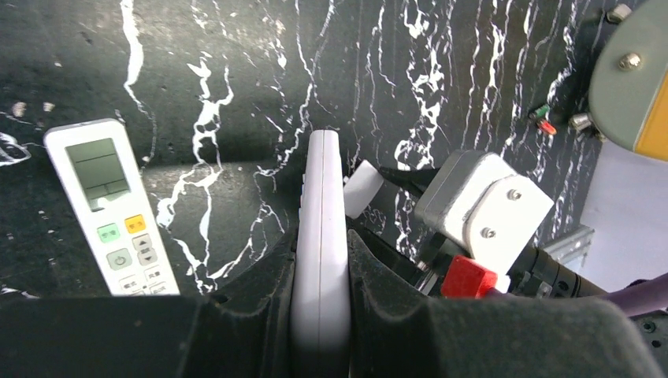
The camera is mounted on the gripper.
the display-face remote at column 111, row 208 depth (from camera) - 18.9 cm
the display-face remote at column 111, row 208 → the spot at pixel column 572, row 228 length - 78.3 cm
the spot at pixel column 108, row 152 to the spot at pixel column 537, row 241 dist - 64.6 cm
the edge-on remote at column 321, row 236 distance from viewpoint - 11.1 cm
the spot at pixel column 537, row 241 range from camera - 59.3 cm
